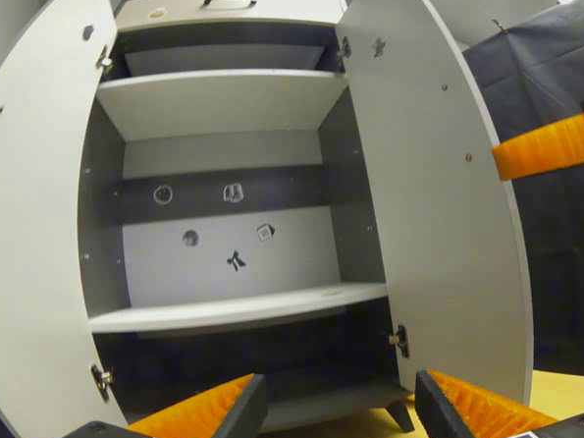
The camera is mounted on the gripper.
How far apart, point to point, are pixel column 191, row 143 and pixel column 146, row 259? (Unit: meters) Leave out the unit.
0.321
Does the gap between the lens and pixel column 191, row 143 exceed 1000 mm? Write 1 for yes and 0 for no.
0
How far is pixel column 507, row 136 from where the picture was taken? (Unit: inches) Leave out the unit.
35.7
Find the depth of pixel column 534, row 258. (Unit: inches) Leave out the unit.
32.9
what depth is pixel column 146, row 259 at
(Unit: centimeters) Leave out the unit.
64.3
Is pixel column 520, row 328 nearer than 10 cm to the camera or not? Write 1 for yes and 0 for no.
0
